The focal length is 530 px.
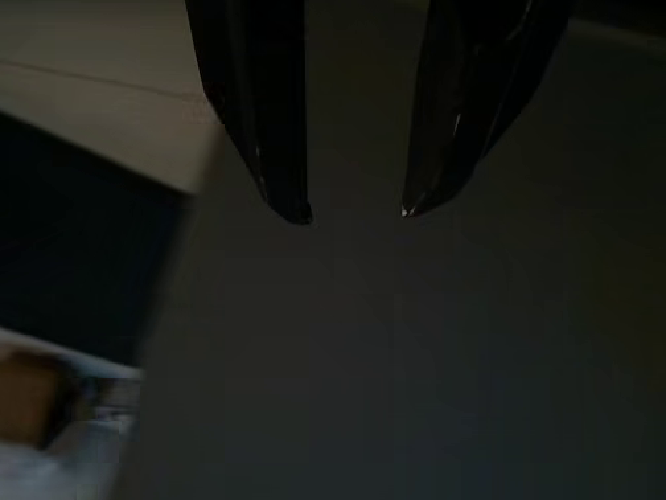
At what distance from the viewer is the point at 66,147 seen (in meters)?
0.976

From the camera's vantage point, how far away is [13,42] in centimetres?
85.5

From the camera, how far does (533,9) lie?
0.066 m

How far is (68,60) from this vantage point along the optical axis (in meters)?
0.870

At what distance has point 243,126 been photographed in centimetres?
8.2

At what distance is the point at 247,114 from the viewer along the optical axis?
0.079 meters

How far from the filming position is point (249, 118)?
0.261ft
